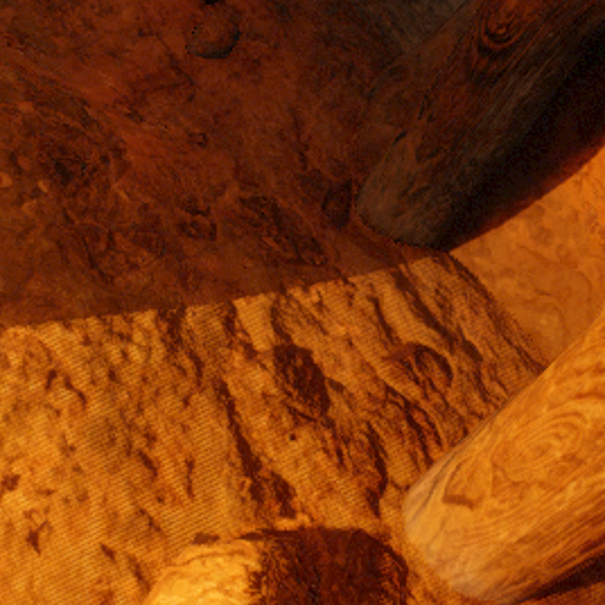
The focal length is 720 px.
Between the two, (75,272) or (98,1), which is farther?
(98,1)

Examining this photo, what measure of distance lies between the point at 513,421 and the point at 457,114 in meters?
0.95

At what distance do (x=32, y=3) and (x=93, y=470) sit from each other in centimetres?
147

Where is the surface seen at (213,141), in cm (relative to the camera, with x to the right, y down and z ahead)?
(-25, -50, 228)

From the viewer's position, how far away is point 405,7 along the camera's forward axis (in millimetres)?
3367

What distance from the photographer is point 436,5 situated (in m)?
3.54

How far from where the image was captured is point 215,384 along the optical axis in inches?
67.5

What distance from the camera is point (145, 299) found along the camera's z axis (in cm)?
173

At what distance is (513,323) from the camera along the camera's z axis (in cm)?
220

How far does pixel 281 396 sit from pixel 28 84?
1009 mm

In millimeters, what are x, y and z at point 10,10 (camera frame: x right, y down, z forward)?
(-808, -842, 2192)

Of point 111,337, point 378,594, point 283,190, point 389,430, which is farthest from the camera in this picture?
point 283,190

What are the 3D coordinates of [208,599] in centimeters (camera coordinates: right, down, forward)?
(-13, 47, 122)

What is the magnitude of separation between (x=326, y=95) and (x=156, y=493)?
1.61m

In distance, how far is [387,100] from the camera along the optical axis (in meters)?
2.53

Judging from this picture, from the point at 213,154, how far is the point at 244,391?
2.65ft

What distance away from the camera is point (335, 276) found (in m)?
2.10

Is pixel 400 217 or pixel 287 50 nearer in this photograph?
pixel 400 217

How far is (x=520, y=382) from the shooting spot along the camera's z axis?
2058 millimetres

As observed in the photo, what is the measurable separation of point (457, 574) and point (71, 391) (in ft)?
2.83

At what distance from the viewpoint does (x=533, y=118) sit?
1996 mm

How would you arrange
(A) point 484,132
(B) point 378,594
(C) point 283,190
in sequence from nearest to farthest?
(B) point 378,594
(A) point 484,132
(C) point 283,190

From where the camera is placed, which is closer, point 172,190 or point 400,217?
point 172,190
